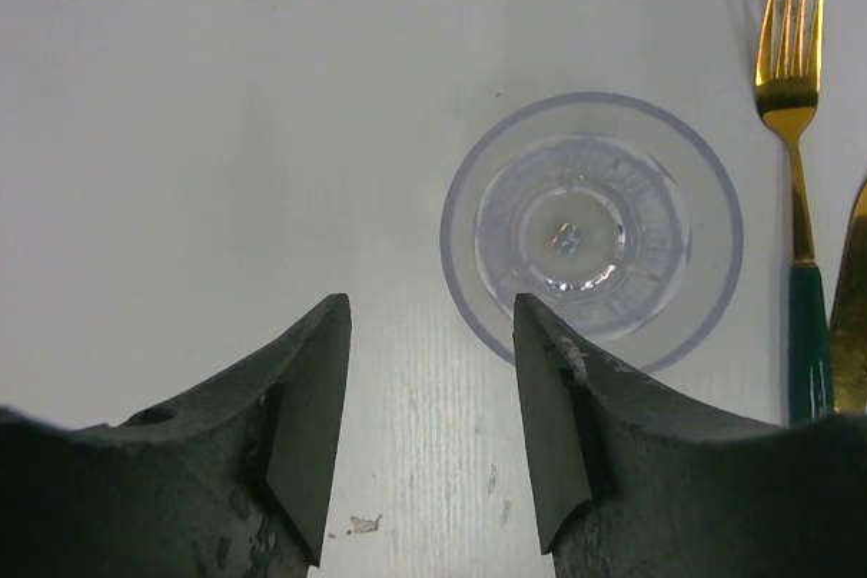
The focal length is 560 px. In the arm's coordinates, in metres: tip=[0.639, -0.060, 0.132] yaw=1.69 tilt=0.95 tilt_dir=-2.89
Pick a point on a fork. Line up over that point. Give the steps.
Fork: at (787, 87)
Where the gripper would land: (474, 290)
Offset right in the picture ≈ 0.132 m
Offset up in the picture ≈ 0.082 m
Picture right, in the arm's axes = (cos(yaw), sin(yaw)) = (cos(1.69), sin(1.69)) = (-0.119, 0.993)
Picture up, in the arm's axes = (-sin(yaw), cos(yaw)) = (-0.993, -0.119)
Move = offset right * picture right + offset up * picture up = 0.132 * (-0.119, 0.993) + 0.082 * (-0.993, -0.119) = (-0.097, 0.121) m
Goal = tip + move = (0.639, -0.060) + (-0.097, 0.121) = (0.542, 0.061) m
Length of the move = sqrt((-0.097)^2 + 0.121^2) = 0.155 m
Lined up already (within 0.02 m)? 0.155 >= 0.02, so no
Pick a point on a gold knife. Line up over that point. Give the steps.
Gold knife: at (853, 324)
Where the gripper would land: (474, 290)
Offset right in the picture ≈ 0.153 m
Offset up in the picture ≈ -0.014 m
Picture right, in the arm's axes = (cos(yaw), sin(yaw)) = (cos(1.69), sin(1.69)) = (-0.119, 0.993)
Picture up, in the arm's axes = (-sin(yaw), cos(yaw)) = (-0.993, -0.119)
Move = offset right * picture right + offset up * picture up = 0.153 * (-0.119, 0.993) + (-0.014) * (-0.993, -0.119) = (-0.004, 0.154) m
Goal = tip + move = (0.639, -0.060) + (-0.004, 0.154) = (0.635, 0.094) m
Length of the move = sqrt((-0.004)^2 + 0.154^2) = 0.154 m
Lined up already (within 0.02 m)? 0.154 >= 0.02, so no
